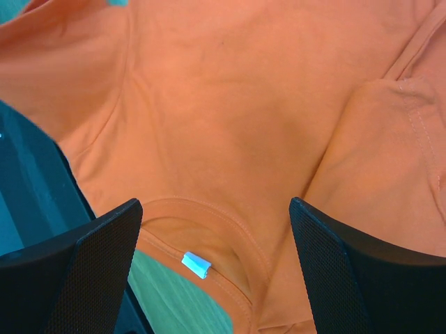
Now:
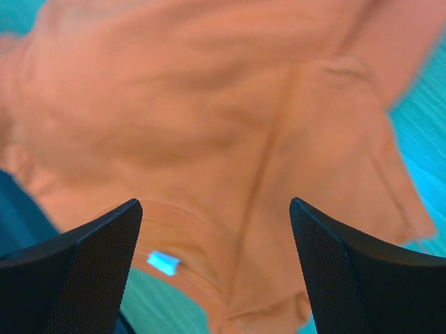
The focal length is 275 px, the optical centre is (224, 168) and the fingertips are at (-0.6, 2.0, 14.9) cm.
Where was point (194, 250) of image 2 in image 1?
[228, 254]
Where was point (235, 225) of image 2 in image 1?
[274, 234]
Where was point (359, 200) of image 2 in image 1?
[409, 228]
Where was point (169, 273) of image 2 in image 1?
[201, 275]
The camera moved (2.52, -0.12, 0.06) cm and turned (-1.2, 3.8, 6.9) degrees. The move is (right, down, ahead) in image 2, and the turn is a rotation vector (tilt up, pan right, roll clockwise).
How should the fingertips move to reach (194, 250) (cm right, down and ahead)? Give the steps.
Match in image 1: (228, 254)
Lens distortion: small
Without the rotation = (228, 254) rotated by (1.2, -3.8, -6.9) degrees = (220, 248)
Shift in x = 220 − 194 = 26 px
Pixels from centre = 220 − 224 = -4 px
Depth = (focal length × move right − pixels from centre × move ahead) ÷ shift = (275 × 2.52 − (-4) × 0.06) ÷ 26 = (693 − (-0.24)) ÷ 26 = 693.24 ÷ 26 = 26.7 cm
Right of the camera = (x − centre x) × depth ÷ focal length = (194 − 224) × 26.7 ÷ 275 = -2.9 cm
Down from the camera = (y − centre y) × depth ÷ focal length = (250 − 168) × 26.7 ÷ 275 = 8.0 cm
Offset = (right, down, depth) − fingertips = (-2.9, 8.0, 26.7) − (-0.6, 2.0, 14.9) = (-2.3, 6.0, 11.8) cm
Is that point where the fingertips would close? no
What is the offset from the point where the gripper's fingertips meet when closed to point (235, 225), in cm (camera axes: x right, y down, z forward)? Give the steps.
Match in image 1: (274, 234)
Lens distortion: small
Without the rotation = (274, 234) rotated by (1.2, -3.8, -6.9) degrees = (262, 222)
Shift in x = 262 − 235 = 27 px
Pixels from centre = 262 − 224 = 38 px
Depth = (focal length × move right − pixels from centre × move ahead) ÷ shift = (275 × 2.52 − 38 × 0.06) ÷ 27 = (693 − 2.28) ÷ 27 = 690.72 ÷ 27 = 25.6 cm
Right of the camera = (x − centre x) × depth ÷ focal length = (235 − 224) × 25.6 ÷ 275 = 1.0 cm
Down from the camera = (y − centre y) × depth ÷ focal length = (225 − 168) × 25.6 ÷ 275 = 5.3 cm
Offset = (right, down, depth) − fingertips = (1.0, 5.3, 25.6) − (-0.6, 2.0, 14.9) = (1.6, 3.3, 10.7) cm
Is that point where the fingertips would close? no
